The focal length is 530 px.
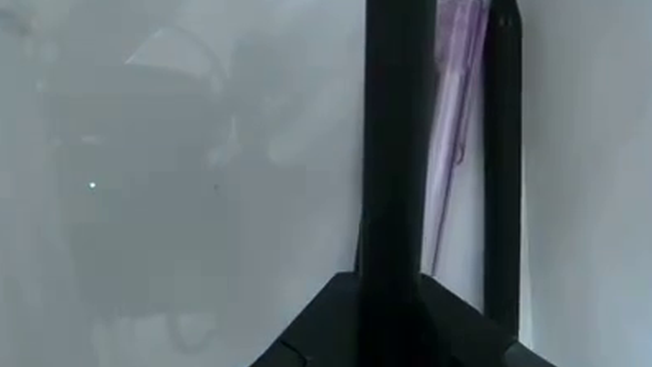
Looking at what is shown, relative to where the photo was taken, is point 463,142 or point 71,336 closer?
point 71,336

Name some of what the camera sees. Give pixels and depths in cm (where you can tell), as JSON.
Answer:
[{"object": "clear pink pen", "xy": [458, 56]}, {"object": "black pen", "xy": [394, 89], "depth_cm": 7.5}]

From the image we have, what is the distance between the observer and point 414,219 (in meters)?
0.079

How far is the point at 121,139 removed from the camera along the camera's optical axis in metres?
0.122

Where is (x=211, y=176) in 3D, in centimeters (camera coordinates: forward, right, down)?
(13.0, -2.8, -0.1)

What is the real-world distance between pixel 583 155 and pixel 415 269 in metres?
0.105

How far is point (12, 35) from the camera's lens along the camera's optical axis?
4.45 inches

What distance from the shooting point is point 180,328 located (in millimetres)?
132

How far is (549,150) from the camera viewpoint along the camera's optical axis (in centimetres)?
16.0

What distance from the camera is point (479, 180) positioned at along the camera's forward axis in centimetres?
15.4

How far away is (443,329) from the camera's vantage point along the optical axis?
7.6 cm

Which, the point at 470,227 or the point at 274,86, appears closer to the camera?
the point at 274,86

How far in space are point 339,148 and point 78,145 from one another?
0.062m

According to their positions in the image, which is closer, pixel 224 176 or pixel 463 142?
pixel 224 176

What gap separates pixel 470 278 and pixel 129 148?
10.1cm

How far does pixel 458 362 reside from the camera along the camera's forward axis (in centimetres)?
6.6

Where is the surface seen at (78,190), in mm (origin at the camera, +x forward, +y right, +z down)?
(120, -56, 2)
